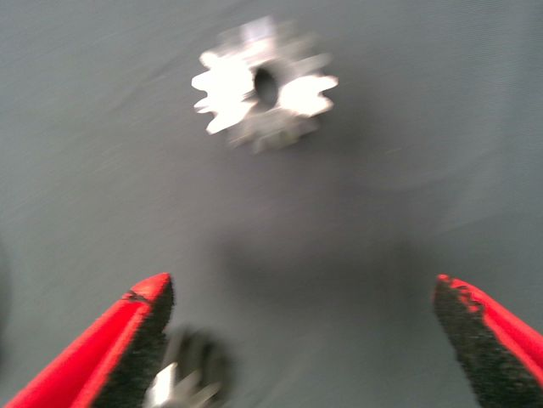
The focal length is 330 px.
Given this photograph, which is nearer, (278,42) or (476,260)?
(278,42)

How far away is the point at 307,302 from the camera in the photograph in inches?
5.96

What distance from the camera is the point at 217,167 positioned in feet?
0.445

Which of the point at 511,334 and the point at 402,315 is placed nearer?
the point at 511,334

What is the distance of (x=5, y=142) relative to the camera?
128mm

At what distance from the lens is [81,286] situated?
0.467 feet

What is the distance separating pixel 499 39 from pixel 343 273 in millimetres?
114

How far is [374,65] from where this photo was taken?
127 millimetres

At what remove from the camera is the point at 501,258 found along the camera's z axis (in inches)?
5.84

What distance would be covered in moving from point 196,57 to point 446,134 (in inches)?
4.15

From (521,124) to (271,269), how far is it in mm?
121

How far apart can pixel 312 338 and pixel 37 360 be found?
0.416 feet

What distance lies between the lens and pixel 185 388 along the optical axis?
13.5 cm

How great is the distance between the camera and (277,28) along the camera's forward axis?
0.404ft

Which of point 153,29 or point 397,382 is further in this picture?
point 397,382

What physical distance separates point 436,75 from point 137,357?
13.9 centimetres

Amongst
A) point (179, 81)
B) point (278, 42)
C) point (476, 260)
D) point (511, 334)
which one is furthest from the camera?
point (476, 260)

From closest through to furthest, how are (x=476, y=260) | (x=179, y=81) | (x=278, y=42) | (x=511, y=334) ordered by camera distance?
(x=511, y=334), (x=278, y=42), (x=179, y=81), (x=476, y=260)

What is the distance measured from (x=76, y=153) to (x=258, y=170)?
74 millimetres

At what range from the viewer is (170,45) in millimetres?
123

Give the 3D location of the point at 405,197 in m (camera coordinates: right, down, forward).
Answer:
(0.056, -0.001, 0.141)

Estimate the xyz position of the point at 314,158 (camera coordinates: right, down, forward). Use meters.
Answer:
(0.016, -0.017, 0.136)

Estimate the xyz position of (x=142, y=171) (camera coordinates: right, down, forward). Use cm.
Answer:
(-5.6, -1.2, 13.5)
